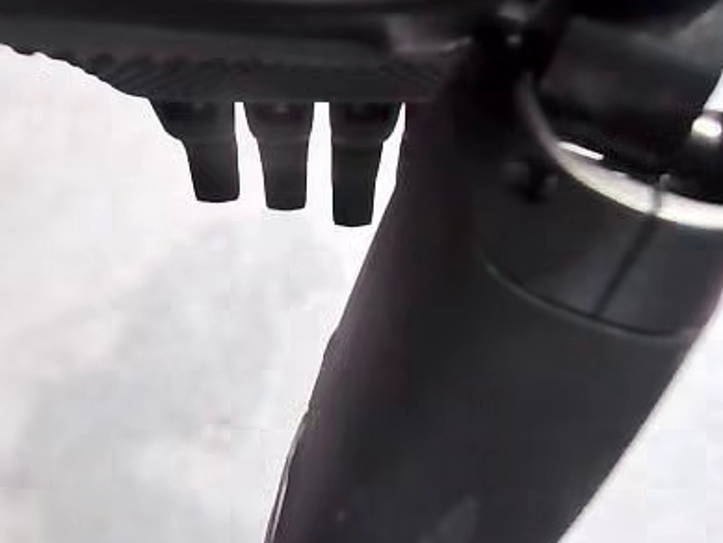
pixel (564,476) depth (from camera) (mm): 78
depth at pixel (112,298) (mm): 448
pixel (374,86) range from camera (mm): 72
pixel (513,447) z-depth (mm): 75
